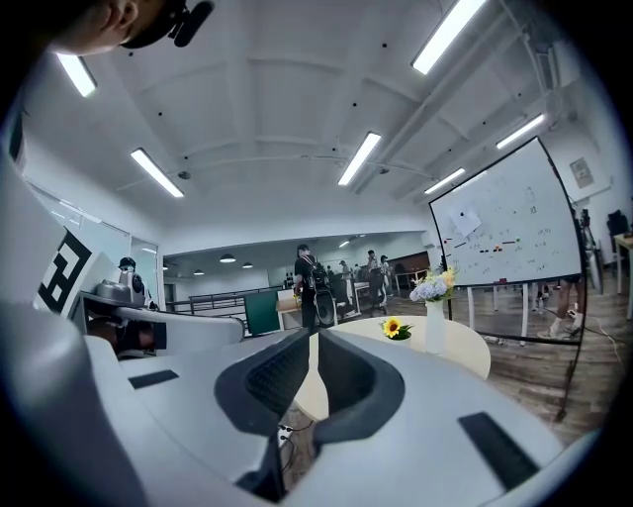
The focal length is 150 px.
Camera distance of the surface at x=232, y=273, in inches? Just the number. 168.9
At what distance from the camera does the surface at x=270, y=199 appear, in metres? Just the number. 3.344
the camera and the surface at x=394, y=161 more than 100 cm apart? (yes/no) yes
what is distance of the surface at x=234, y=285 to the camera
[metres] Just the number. 4.247
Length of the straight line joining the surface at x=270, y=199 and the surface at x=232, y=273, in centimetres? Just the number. 258.0
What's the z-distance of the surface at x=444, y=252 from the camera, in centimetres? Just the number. 118.3
